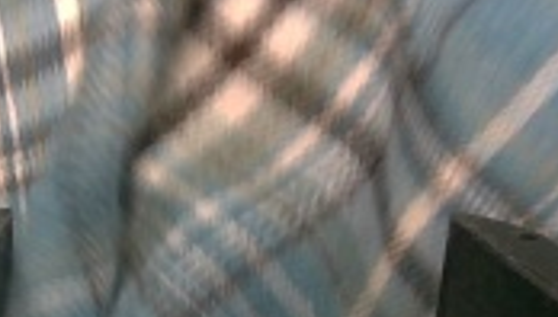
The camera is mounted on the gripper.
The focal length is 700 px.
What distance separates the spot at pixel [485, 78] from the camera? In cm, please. About 11.3 cm from the camera.
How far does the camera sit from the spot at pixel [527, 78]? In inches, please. Its depth is about 4.6 in.
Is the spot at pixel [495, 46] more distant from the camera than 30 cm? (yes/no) no
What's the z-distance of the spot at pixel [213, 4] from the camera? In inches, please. About 4.7 in from the camera.
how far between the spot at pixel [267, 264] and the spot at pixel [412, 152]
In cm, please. Approximately 3.0 cm.
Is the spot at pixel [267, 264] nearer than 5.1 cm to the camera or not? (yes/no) no
